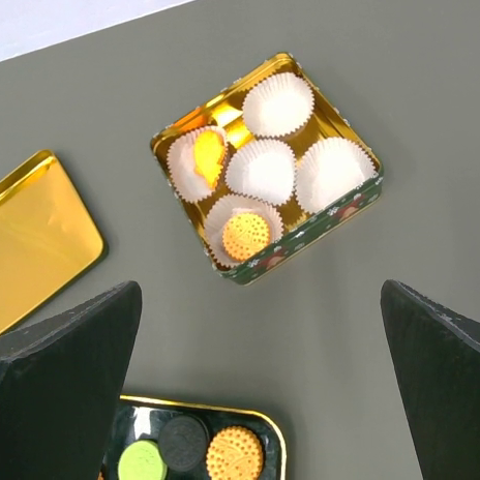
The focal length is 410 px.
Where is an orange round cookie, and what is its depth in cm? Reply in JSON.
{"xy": [234, 451], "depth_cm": 33.3}
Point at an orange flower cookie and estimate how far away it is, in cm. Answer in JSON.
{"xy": [209, 146], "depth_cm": 41.5}
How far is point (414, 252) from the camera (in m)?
0.357
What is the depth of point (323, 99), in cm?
38.0
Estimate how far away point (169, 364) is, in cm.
38.4
